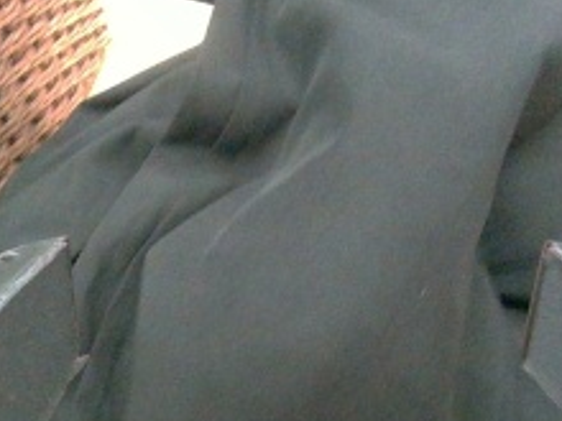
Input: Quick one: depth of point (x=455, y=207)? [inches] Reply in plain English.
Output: Somewhere near 5.5 inches.
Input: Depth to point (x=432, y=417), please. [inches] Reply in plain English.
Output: The camera is 5.5 inches from point (x=432, y=417).
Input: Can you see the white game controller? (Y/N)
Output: N.
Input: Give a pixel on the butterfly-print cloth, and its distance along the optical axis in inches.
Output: I can't answer that: there isn't a butterfly-print cloth in the photo.
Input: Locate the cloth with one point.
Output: (x=305, y=271)
